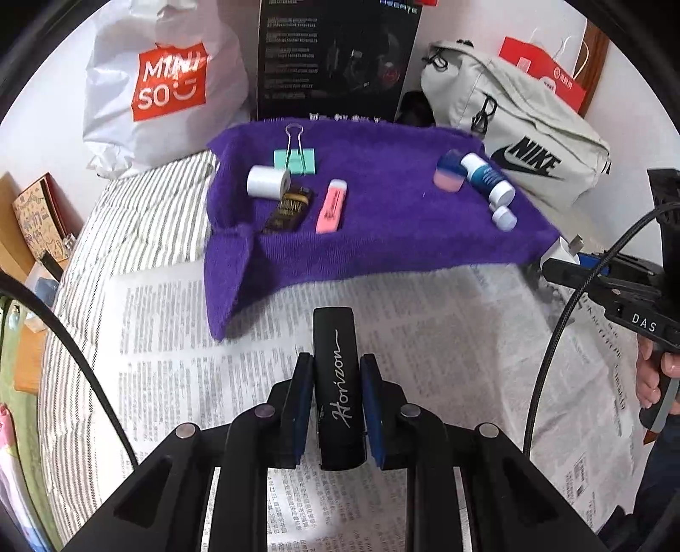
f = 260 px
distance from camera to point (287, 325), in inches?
6.3 inches.

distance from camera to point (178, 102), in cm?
18.0 centimetres.

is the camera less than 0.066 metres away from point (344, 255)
No.

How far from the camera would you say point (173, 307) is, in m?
0.153 metres.

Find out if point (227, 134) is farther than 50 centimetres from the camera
No.

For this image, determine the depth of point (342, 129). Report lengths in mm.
271 millimetres.

